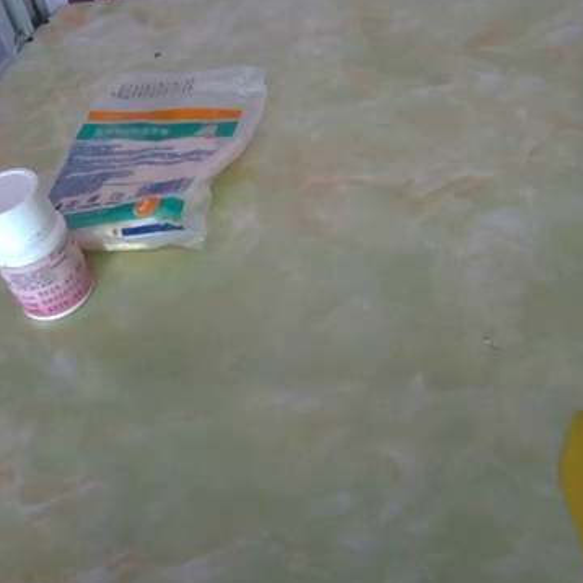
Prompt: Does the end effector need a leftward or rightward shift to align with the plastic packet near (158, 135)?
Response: Pretty sure it's left.

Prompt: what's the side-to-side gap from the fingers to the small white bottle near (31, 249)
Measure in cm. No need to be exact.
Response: I'd say 7 cm to the left.

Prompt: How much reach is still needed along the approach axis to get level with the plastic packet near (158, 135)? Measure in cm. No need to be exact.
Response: Approximately 21 cm.

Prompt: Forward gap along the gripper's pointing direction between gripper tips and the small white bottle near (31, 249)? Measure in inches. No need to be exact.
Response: Still 4 in.

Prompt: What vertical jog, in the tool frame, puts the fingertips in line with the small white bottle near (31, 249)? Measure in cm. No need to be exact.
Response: It's 4 cm down.

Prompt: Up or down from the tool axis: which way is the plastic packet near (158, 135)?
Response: Shift down.

